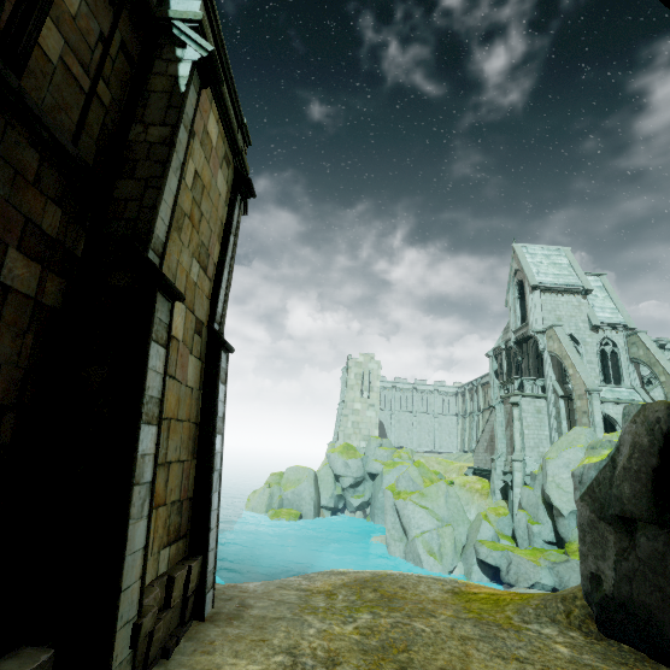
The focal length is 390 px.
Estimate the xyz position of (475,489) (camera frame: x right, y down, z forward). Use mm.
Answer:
(12221, 13509, 34000)

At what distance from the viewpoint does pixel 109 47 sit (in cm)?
654

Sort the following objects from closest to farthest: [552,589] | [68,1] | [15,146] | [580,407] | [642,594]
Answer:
[15,146] < [68,1] < [642,594] < [552,589] < [580,407]

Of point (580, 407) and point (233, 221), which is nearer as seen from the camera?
point (233, 221)

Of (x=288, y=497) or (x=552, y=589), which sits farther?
(x=288, y=497)

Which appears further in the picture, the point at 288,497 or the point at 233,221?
the point at 288,497

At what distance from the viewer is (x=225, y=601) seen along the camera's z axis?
29.4ft

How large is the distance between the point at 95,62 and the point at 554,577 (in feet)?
94.5

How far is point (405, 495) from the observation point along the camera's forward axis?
107ft

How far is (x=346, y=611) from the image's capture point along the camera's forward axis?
9.03 metres

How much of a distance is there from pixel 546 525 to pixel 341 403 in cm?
3643

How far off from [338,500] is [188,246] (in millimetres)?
47047

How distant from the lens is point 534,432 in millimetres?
31687

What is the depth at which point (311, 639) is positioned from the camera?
297 inches

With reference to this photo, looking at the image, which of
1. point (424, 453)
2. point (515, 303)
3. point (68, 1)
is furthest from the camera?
point (424, 453)

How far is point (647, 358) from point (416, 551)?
78.2 feet

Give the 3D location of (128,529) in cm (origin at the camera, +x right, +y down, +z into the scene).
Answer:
(-260, 245, 486)

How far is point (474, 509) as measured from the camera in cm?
3251

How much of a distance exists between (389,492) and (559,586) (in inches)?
575

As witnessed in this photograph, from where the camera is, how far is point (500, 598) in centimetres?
1057

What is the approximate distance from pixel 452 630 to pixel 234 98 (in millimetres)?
13803

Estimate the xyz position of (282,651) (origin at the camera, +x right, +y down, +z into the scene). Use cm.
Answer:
(-95, 569, 702)

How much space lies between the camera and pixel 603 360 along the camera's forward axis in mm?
36112
